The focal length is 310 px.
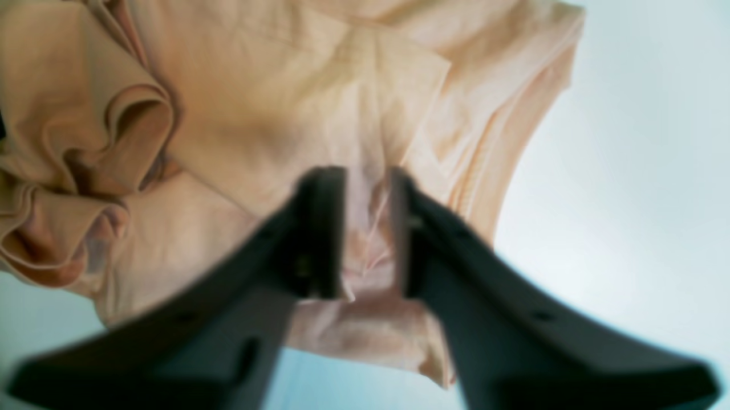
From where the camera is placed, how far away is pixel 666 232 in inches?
6.33

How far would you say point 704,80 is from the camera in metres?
0.14

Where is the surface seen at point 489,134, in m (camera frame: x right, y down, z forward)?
(0.055, -0.031, 0.138)

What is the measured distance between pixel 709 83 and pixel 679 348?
14.6 cm

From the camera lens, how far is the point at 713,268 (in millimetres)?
166

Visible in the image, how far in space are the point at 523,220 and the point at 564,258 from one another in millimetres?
32

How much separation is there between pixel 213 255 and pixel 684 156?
240 mm

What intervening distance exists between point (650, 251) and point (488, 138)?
0.11 meters

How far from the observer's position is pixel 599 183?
15.4cm

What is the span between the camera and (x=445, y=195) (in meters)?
0.14

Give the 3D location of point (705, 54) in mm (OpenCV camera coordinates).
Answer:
(157, -70, 141)

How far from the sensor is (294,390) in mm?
182

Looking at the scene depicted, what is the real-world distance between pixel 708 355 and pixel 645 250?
3.38 inches

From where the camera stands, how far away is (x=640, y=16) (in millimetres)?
137

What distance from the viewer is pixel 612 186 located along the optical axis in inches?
6.09

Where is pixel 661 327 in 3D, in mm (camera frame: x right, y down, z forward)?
(168, 69, 174)

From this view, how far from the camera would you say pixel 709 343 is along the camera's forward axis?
0.18m
